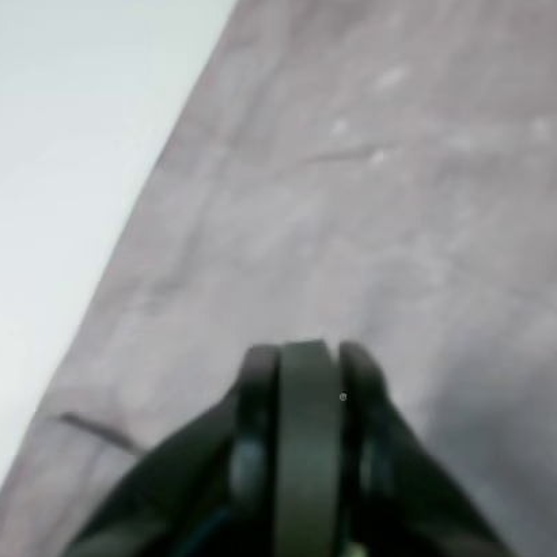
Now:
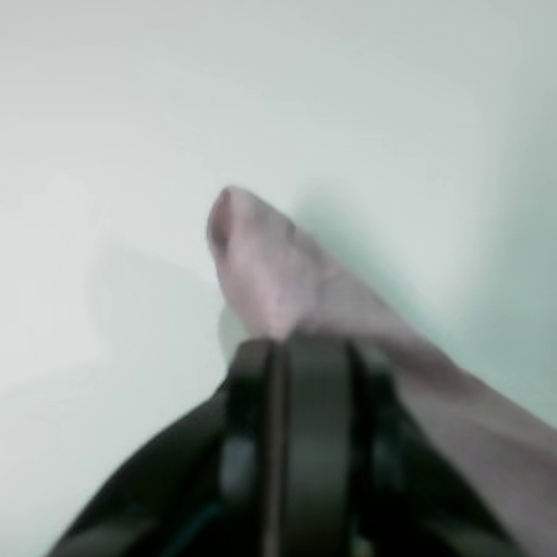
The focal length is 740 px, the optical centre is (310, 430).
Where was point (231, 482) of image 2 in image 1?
on the gripper
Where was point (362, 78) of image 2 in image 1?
out of view
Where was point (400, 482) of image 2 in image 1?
on the gripper
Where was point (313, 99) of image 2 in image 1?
out of view
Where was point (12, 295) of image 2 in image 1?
out of view
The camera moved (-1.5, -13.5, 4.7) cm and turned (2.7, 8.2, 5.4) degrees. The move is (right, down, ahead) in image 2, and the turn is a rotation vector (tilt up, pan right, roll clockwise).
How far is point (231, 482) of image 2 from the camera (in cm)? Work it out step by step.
In image 1: it moves with the camera, so can't triangulate
Estimated depth ~ 9.1 cm
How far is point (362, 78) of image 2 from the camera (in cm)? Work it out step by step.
In image 1: out of view, so can't triangulate
Estimated depth ~ 17.6 cm
